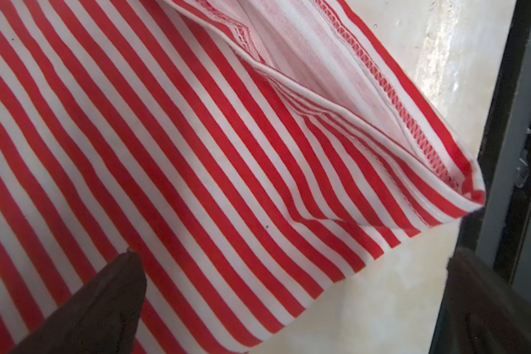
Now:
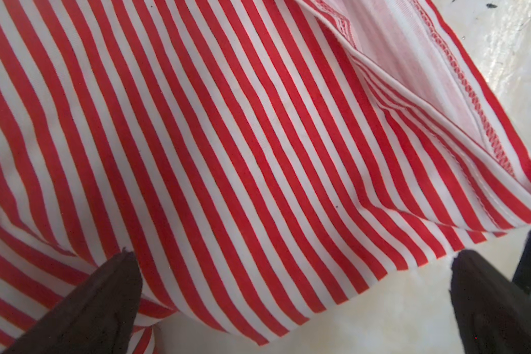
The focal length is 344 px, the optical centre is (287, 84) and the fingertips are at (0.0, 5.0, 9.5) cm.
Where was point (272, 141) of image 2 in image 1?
[183, 170]
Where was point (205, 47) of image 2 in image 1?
[87, 78]
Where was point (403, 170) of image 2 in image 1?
[329, 177]
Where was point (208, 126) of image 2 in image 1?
[102, 169]
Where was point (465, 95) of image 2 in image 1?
[379, 90]
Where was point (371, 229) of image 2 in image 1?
[304, 242]
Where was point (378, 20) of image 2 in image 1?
[274, 25]
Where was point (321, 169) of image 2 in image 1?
[245, 190]
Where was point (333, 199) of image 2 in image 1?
[262, 219]
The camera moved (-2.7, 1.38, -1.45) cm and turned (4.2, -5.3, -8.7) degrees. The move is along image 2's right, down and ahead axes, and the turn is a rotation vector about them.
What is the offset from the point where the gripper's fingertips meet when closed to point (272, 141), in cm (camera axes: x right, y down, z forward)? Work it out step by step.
Match in image 1: (183, 170)
Lens distortion: small
With the camera's turn undone = (183, 170) rotated by (-4.2, 5.3, 8.7) degrees = (202, 180)
Disparity in x = 202 − 272 = -70 px
Pixels from centre = 202 − 287 = -85 px
Depth = (focal length × move right − pixels from centre × move ahead) ÷ disparity = (344 × (-2.7) − (-85) × (-1.45)) ÷ (-70) = (-928.8 − 123.25) ÷ (-70) = -1052.05 ÷ (-70) = 15.0 cm
Right of the camera ≈ -0.6 cm
Down from the camera ≈ 2.3 cm
From the fingertips = (right, down, depth) − fingertips = (-0.6, 2.3, 15.0) − (0.0, 5.0, 9.5) = (-0.6, -2.7, 5.5) cm
If I closed now, would that point be between the fingertips? no
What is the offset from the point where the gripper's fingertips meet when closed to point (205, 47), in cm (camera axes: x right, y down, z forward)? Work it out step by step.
Match in image 1: (87, 78)
Lens distortion: small
With the camera's turn undone = (87, 78) rotated by (-4.2, 5.3, 8.7) degrees = (129, 76)
Disparity in x = 129 − 205 = -76 px
Pixels from centre = 129 − 287 = -158 px
Depth = (focal length × move right − pixels from centre × move ahead) ÷ disparity = (344 × (-2.7) − (-158) × (-1.45)) ÷ (-76) = (-928.8 − 229.1) ÷ (-76) = -1157.9 ÷ (-76) = 15.2 cm
Right of the camera ≈ -3.6 cm
Down from the camera ≈ -1.5 cm
From the fingertips = (right, down, depth) − fingertips = (-3.6, -1.5, 15.2) − (0.0, 5.0, 9.5) = (-3.6, -6.5, 5.7) cm
If I closed now, would that point be between the fingertips? no
